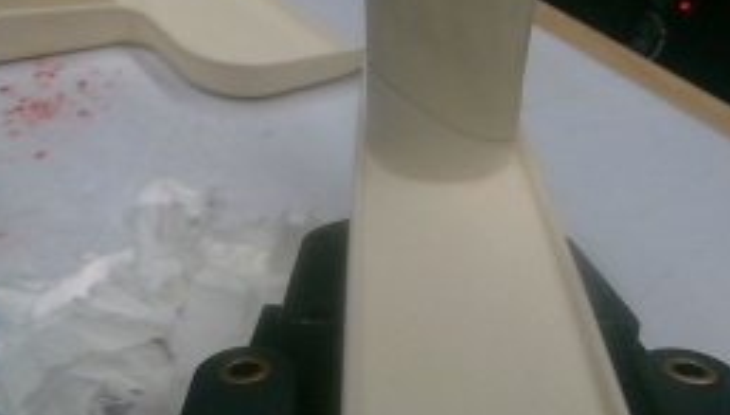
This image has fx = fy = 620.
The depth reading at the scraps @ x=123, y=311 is 19 centimetres.
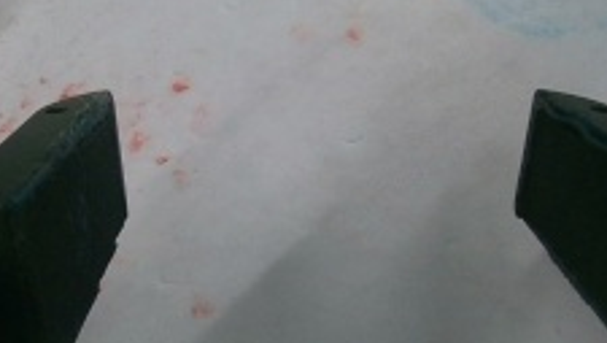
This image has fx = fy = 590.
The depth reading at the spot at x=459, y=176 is 12 centimetres.
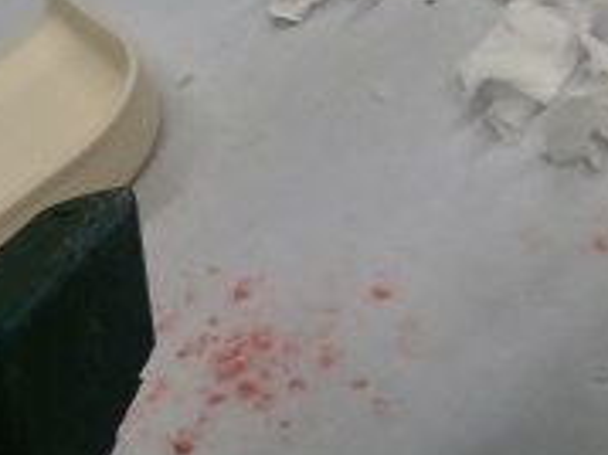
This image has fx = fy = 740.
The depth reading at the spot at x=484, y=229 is 16 centimetres.
